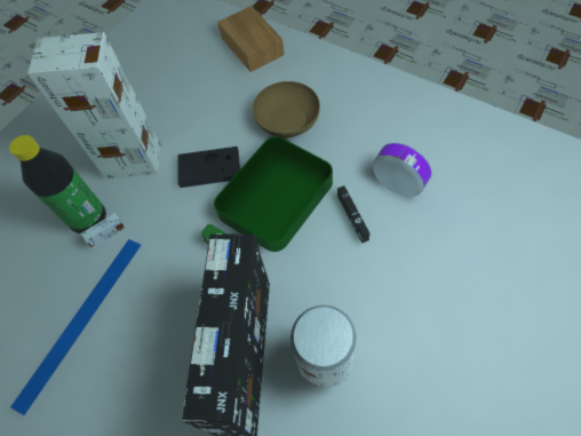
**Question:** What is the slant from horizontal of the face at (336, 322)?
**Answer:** About 0°

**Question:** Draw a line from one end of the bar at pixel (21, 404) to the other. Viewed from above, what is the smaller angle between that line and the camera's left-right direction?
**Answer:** About 64°

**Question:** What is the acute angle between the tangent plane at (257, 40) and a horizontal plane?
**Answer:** About 0°

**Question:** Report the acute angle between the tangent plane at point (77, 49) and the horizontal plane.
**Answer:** About 0°

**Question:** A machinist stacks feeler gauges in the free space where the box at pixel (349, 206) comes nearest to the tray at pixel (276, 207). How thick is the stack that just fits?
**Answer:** About 0.7 inches

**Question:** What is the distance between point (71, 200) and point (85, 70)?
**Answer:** About 7.4 inches

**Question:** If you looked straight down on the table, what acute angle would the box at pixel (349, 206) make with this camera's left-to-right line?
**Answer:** About 69°

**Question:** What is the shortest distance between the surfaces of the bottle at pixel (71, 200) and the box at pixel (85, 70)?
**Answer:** About 1.6 inches

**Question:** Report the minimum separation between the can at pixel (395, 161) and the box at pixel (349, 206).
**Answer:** About 1.9 inches

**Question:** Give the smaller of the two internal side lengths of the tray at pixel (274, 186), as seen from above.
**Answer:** About 4.7 inches

